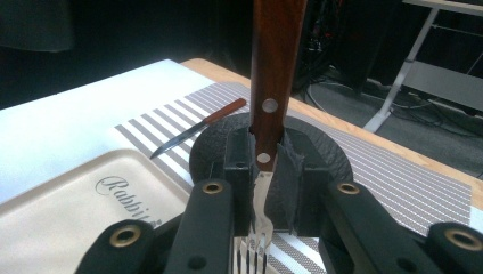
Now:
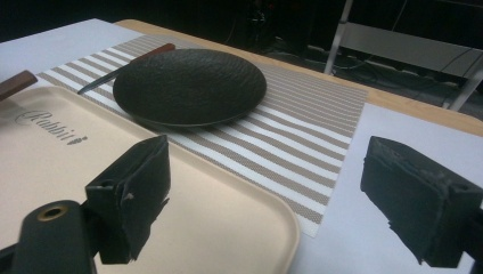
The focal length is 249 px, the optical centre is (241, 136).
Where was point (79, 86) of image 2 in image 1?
[153, 146]
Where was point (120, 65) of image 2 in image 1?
[192, 122]
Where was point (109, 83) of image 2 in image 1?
[182, 146]
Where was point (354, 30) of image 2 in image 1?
[422, 70]
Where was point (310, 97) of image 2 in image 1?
[400, 190]
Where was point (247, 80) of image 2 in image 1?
[329, 162]
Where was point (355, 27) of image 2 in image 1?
[424, 67]
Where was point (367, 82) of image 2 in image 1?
[429, 125]
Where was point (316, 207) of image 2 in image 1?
out of view
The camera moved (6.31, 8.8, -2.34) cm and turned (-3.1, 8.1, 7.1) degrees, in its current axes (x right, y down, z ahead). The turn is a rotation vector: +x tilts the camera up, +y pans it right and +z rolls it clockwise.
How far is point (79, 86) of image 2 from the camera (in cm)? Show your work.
Same point in image 1: (153, 146)
Lens distortion: small
Corrected for the turn = (153, 146) rotated by (3.1, -8.1, -7.1) degrees = (113, 146)
Shift in y = 146 - 86 = 60 px
Pixels from centre = 146 - 136 = 10 px
Depth = (focal length × move down - pixels from centre × move ahead) / shift = (249 × 8.8 - 10 × (-2.34)) / 60 = (2191.2 - (-23.4)) / 60 = 2214.6 / 60 = 36.9 cm
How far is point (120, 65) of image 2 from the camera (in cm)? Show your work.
Same point in image 1: (192, 122)
Lens distortion: small
Corrected for the turn = (192, 122) rotated by (3.1, -8.1, -7.1) degrees = (152, 116)
Shift in y = 116 - 65 = 51 px
Pixels from centre = 116 - 136 = -20 px
Depth = (focal length × move down - pixels from centre × move ahead) / shift = (249 × 8.8 - (-20) × (-2.34)) / 51 = (2191.2 - 46.8) / 51 = 2144.4 / 51 = 42.0 cm
